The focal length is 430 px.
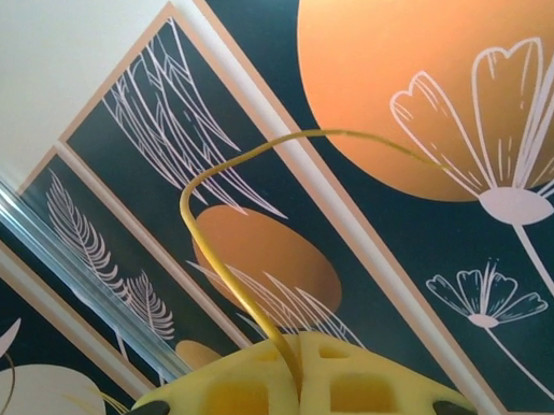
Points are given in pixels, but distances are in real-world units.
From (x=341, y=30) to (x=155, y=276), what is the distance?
546 millimetres

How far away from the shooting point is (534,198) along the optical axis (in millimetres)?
351

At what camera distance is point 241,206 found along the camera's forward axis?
529 millimetres

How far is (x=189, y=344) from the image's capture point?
0.850m

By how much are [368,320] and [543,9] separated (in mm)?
399

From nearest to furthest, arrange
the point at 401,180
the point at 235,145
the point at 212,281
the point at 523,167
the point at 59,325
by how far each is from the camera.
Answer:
the point at 523,167 → the point at 401,180 → the point at 235,145 → the point at 212,281 → the point at 59,325

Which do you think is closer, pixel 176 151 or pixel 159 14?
pixel 159 14

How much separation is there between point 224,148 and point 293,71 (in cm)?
13.5

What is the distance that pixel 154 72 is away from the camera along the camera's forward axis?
46.0 centimetres

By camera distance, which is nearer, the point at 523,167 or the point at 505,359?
the point at 523,167

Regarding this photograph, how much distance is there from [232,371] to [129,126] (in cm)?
50.9

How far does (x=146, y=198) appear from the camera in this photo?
611mm

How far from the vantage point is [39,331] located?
787mm

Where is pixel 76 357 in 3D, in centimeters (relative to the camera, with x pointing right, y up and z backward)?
(-37.8, -28.3, -81.5)

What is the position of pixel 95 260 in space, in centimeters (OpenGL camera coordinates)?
(-34.2, -10.0, -80.9)

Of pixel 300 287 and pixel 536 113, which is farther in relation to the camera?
pixel 300 287

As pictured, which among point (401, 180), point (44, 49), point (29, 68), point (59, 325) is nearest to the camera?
point (401, 180)

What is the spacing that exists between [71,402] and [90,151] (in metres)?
0.488

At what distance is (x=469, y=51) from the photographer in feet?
1.003

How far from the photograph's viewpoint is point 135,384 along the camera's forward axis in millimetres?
872

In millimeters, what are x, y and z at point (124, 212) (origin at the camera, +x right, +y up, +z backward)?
(-235, -7, -660)

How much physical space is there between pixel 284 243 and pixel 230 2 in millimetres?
282

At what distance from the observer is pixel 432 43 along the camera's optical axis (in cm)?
31.5
